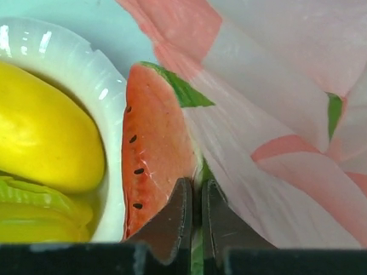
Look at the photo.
[request] Estimate the left/right move needed to align the gripper with the watermelon slice seen at (151, 155). I need it in cm. Just the number. Count left as positive.
[reply] +2.1
[request] How far ahead of your fingertips is the watermelon slice seen at (151, 155), counting only the way the gripper faces? I need it in cm. Just the number.
[reply] 1.8
